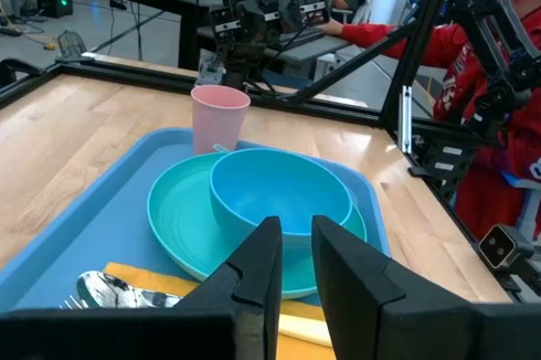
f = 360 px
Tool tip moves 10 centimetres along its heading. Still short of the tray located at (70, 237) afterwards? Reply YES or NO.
YES.
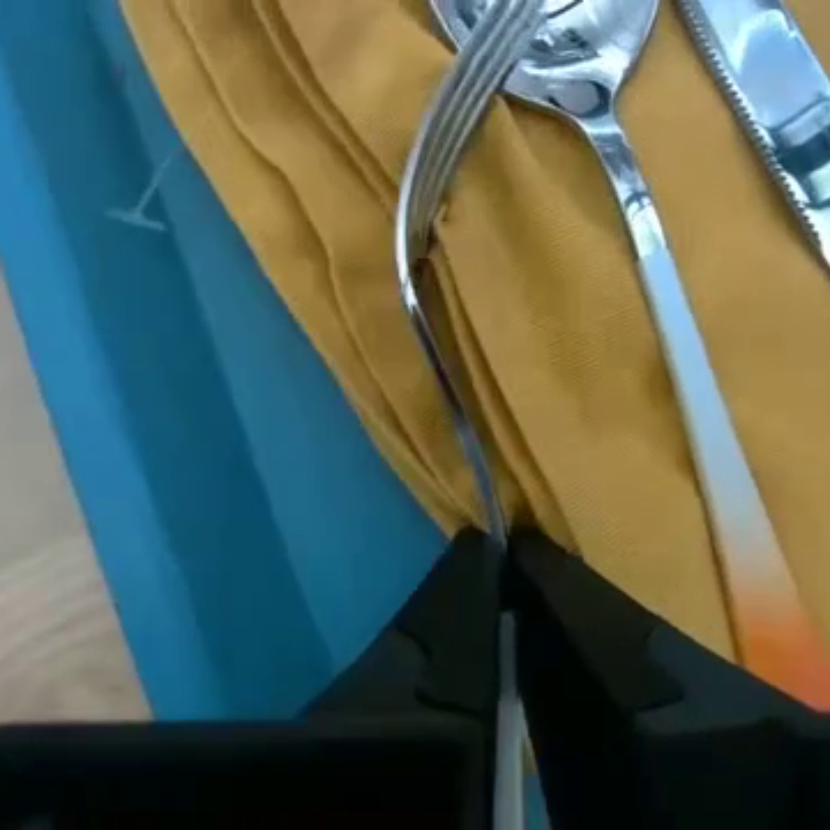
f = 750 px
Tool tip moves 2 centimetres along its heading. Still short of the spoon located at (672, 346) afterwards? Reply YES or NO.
NO.
